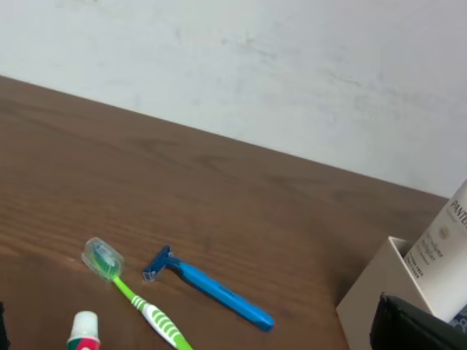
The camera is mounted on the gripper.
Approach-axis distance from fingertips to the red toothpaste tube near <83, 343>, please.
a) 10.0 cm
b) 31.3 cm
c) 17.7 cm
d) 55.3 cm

a

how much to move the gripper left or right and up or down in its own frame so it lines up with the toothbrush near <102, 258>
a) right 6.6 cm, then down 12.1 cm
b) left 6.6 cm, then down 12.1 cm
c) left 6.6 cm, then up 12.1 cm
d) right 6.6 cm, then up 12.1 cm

b

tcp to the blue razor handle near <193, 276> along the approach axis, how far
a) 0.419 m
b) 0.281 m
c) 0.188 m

c

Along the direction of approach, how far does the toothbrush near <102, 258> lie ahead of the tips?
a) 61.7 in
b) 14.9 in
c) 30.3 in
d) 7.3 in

d

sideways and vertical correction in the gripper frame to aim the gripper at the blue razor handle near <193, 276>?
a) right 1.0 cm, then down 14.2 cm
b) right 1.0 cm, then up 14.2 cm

a

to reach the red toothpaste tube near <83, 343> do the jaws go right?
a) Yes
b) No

b

